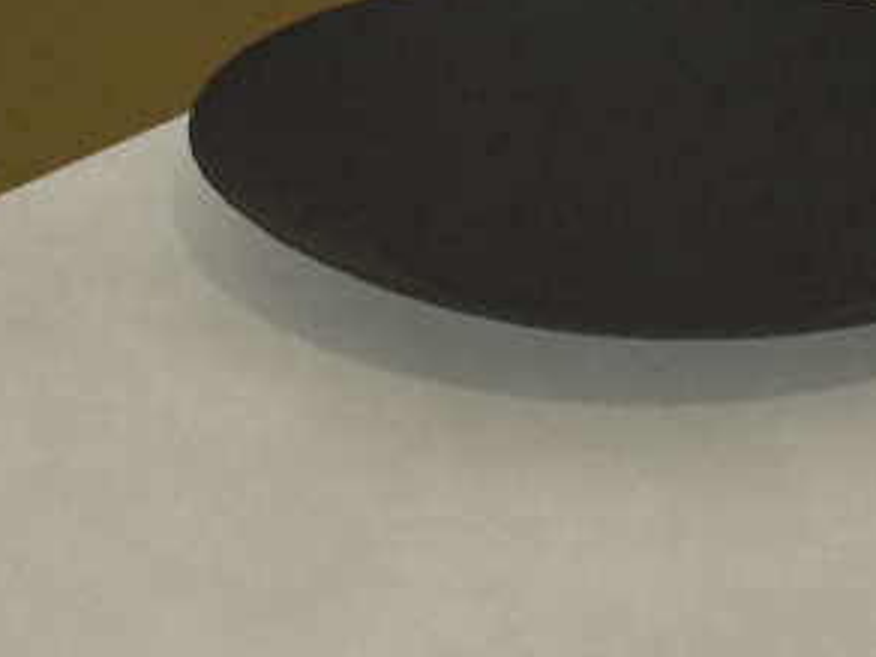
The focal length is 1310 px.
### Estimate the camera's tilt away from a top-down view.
~59°.

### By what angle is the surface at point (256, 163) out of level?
~32°.

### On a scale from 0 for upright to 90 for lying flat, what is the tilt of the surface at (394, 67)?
~60°.

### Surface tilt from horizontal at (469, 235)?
~0°.

